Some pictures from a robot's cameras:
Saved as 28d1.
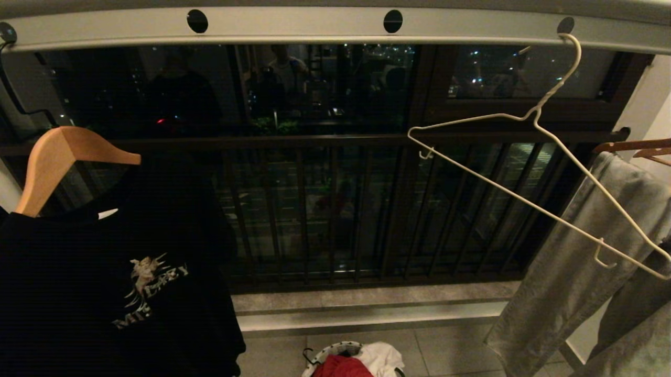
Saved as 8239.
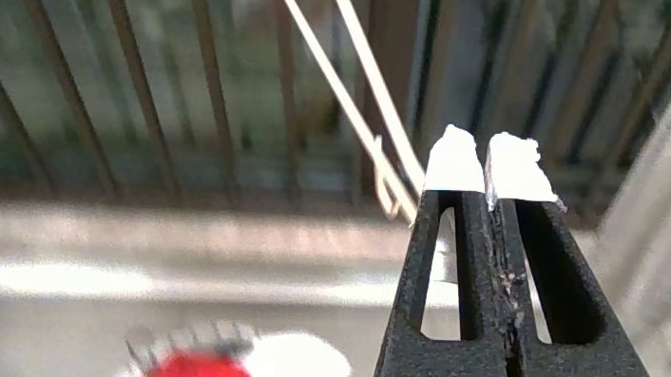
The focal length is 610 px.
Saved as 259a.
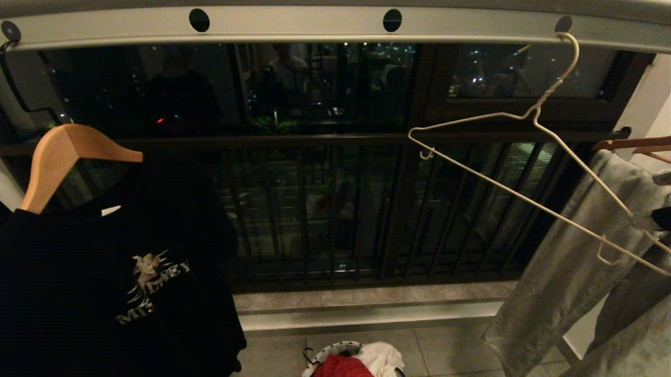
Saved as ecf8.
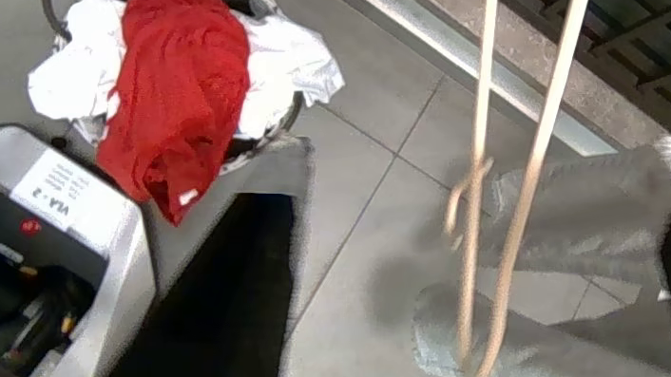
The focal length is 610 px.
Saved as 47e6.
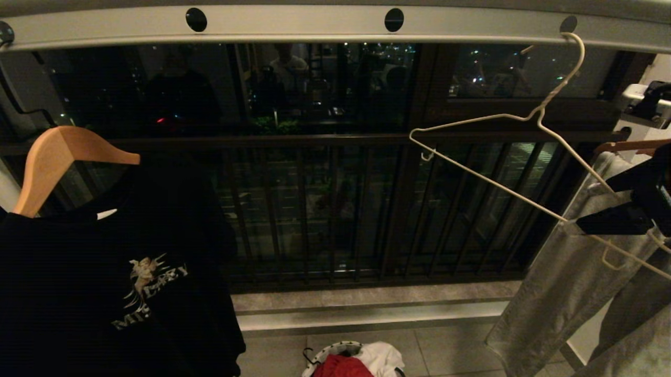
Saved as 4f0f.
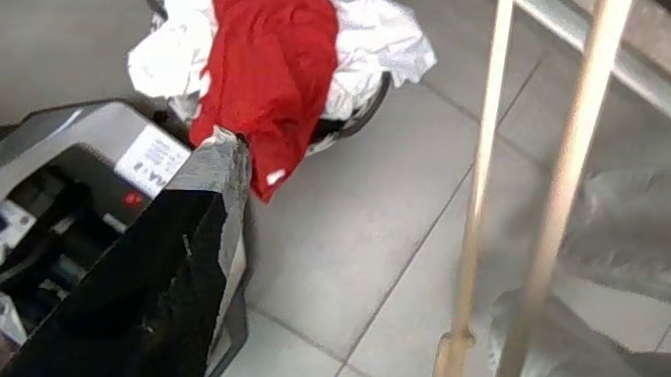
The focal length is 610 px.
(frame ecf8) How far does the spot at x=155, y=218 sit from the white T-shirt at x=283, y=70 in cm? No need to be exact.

Best guess: 51 cm.

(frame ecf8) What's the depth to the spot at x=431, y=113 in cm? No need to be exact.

That's 154 cm.

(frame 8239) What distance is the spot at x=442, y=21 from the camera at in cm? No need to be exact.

Approximately 98 cm.

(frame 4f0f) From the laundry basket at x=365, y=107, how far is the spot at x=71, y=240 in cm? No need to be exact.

Looks like 59 cm.

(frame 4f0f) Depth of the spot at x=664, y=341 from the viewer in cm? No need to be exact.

I'd say 141 cm.

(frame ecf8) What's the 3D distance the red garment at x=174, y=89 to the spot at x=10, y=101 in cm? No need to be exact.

Estimated: 53 cm.

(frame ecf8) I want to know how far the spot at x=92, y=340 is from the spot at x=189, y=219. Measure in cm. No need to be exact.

That's roughly 36 cm.

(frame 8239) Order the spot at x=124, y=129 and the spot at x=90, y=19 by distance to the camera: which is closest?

The spot at x=90, y=19, I think.

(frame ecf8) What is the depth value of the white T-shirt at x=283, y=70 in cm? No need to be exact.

Estimated at 109 cm.

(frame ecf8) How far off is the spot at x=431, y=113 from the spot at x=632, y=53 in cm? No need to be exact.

About 51 cm, straight-line.

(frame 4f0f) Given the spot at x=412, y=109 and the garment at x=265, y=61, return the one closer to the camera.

The garment at x=265, y=61, it seems.

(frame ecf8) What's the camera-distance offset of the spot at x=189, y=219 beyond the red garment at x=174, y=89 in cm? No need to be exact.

Approximately 37 cm.

